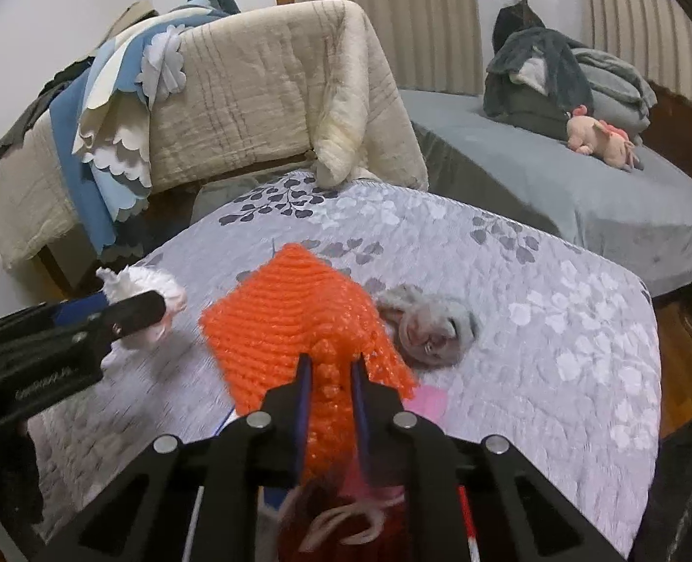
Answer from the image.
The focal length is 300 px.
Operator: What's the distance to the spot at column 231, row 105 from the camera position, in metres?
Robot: Approximately 0.389 metres.
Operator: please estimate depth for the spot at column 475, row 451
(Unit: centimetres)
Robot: Roughly 6.7 centimetres.
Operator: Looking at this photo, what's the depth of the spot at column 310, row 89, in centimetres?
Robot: Approximately 40.6 centimetres.
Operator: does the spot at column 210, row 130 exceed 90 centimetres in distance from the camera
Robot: No
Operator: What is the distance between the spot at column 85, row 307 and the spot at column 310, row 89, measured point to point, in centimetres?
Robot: Just about 43.2 centimetres.
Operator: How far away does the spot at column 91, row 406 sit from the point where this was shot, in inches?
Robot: 6.7 inches, roughly.
